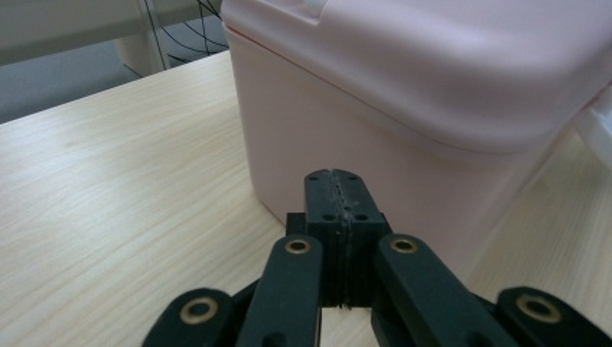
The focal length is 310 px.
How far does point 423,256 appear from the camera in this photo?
0.220 feet

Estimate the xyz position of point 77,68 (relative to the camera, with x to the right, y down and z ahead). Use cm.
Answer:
(-133.0, -61.0, 180.5)

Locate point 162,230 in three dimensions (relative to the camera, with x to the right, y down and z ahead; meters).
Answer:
(-0.101, 0.040, 0.220)

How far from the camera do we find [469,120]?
0.084 meters

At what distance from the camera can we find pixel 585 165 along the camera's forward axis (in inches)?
11.12

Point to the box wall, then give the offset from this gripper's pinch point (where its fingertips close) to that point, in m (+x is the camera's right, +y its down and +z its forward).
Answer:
(403, 136), offset (0.019, -0.018, -0.021)

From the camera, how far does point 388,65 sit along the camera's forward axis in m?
0.083

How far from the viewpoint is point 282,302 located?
0.054 m

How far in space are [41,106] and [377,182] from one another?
1.930 meters

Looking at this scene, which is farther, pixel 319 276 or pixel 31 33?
pixel 31 33

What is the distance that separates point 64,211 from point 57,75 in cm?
201.7

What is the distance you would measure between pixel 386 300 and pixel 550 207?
0.245 meters

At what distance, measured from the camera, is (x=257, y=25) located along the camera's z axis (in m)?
0.125

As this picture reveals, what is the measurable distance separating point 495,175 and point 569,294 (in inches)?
5.96

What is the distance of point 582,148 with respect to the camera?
0.308m

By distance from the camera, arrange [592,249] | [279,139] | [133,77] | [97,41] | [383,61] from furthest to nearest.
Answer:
1. [133,77]
2. [97,41]
3. [592,249]
4. [279,139]
5. [383,61]

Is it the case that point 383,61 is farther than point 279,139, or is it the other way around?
point 279,139

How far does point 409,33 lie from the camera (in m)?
0.094
